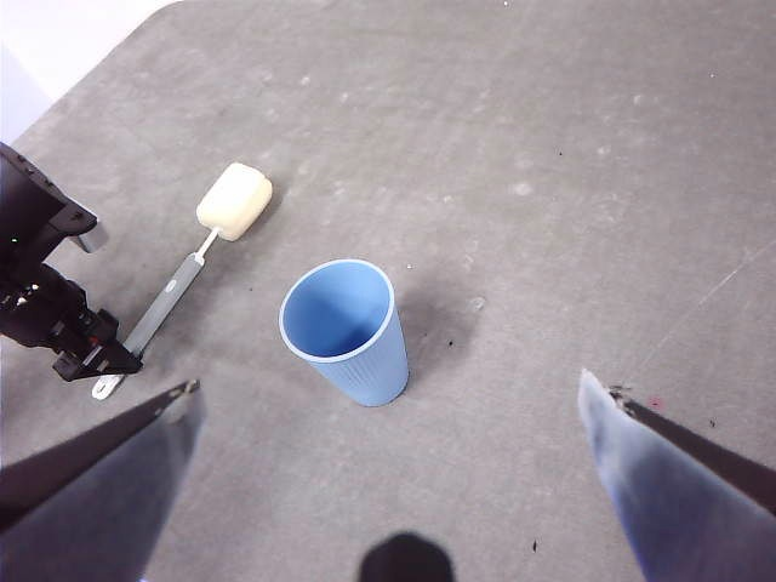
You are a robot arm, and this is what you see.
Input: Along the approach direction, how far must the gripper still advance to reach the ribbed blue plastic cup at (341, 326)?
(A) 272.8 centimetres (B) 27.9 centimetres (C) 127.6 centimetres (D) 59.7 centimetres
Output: B
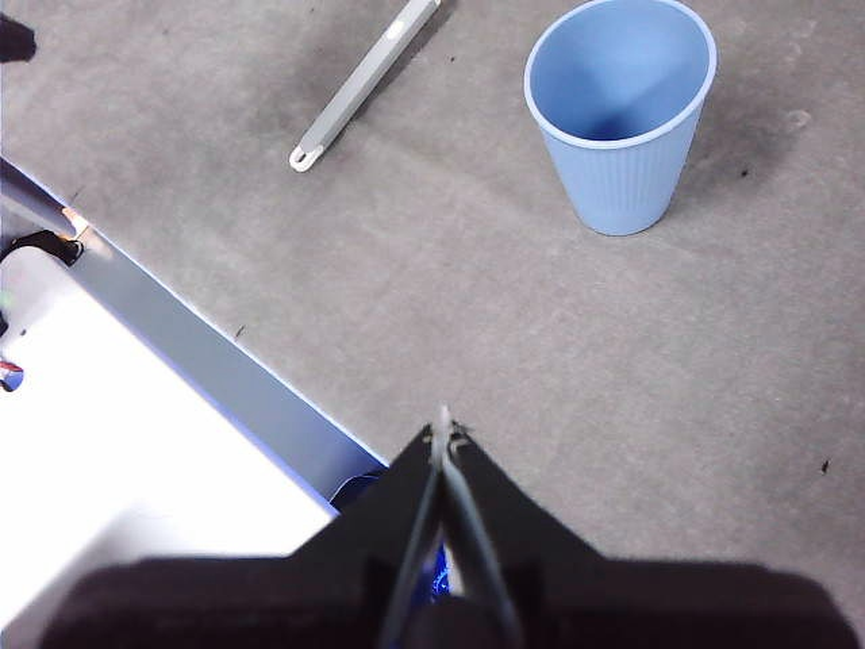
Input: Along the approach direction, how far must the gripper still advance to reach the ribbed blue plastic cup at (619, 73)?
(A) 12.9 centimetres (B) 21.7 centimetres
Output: B
